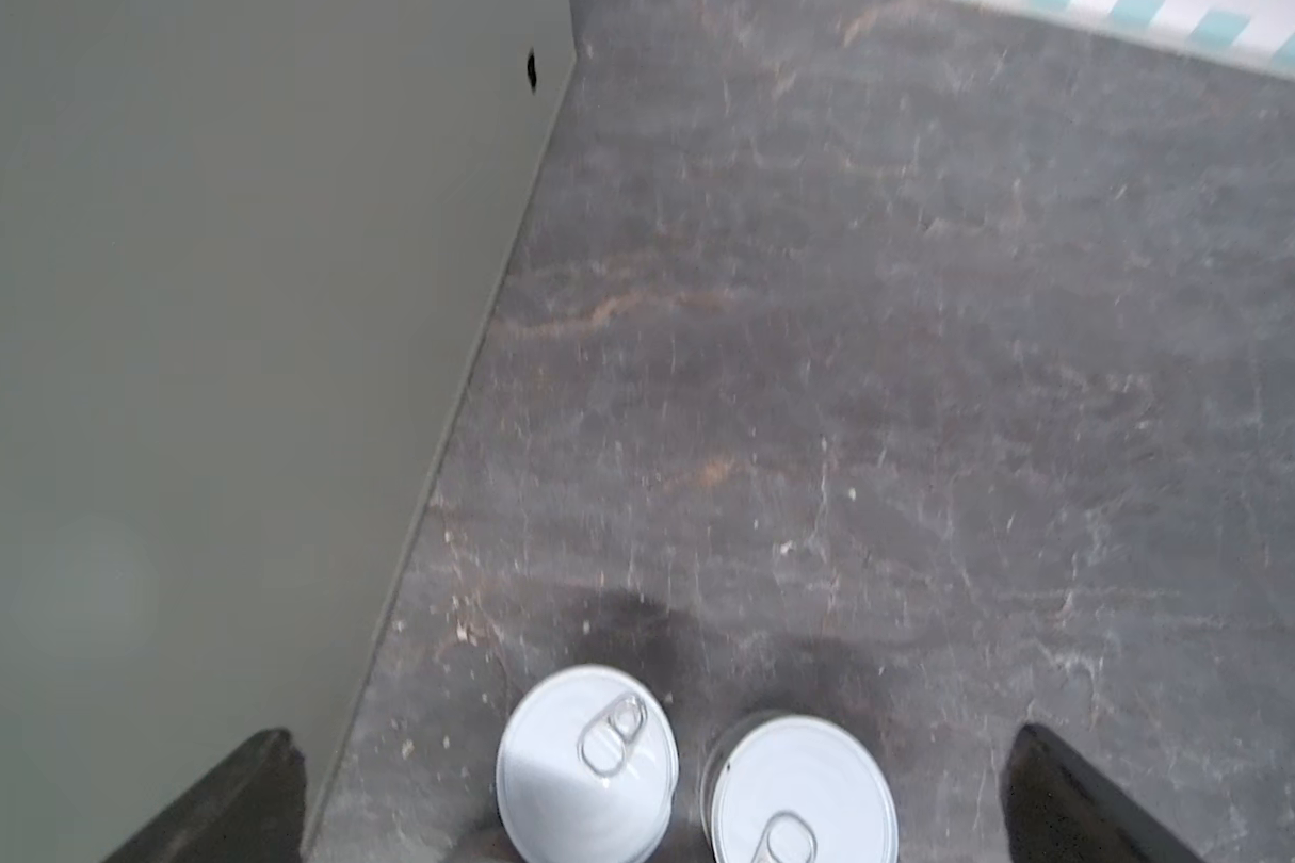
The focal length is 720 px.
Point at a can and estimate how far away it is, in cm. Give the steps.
Position in the image: (588, 748)
Edges: (497, 761), (674, 790)
Size in pixels = sqrt((674 - 497)^2 + (790 - 761)^2) = 179 px
True size: about 7.3 cm
Distance = focal length * true size / size in pixels = 720 * 7.3 / 179 = 29.4 cm
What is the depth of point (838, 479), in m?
0.399
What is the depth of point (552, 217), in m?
0.457
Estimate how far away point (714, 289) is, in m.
0.440
